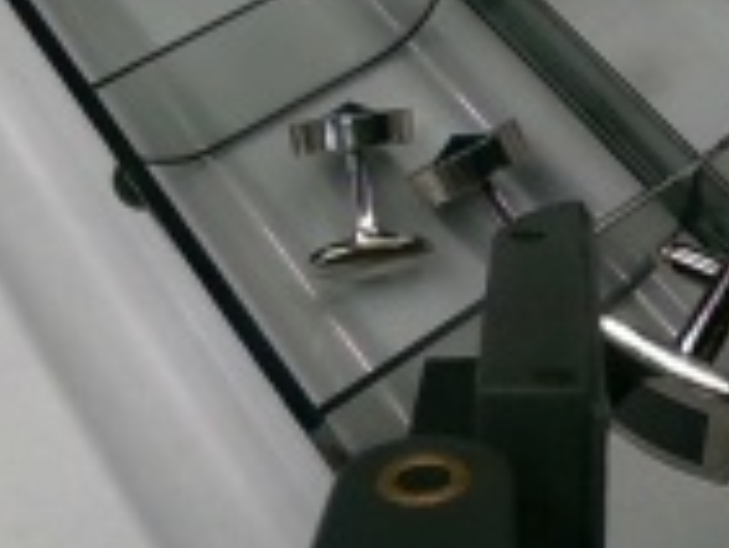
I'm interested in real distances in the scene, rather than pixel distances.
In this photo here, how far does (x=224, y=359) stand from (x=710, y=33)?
3.71 inches

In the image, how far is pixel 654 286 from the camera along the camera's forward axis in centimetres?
15.8

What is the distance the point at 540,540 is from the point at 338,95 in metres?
0.121

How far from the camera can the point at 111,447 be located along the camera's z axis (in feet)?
0.534

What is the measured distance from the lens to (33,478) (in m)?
0.162

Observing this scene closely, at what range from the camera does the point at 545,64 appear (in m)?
0.168

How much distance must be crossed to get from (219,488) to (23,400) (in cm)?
3.2

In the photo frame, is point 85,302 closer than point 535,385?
No

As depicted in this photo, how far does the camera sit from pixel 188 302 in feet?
0.564

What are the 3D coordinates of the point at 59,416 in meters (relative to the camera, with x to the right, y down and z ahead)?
(-0.041, 0.019, 0.166)

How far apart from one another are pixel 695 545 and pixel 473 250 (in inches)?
2.09

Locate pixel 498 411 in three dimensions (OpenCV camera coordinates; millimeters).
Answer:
(9, 9, 74)

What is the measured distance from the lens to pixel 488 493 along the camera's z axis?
0.067 m

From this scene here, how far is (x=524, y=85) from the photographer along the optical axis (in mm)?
177

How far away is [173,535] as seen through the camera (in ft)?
0.510

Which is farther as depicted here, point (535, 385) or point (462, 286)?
point (462, 286)
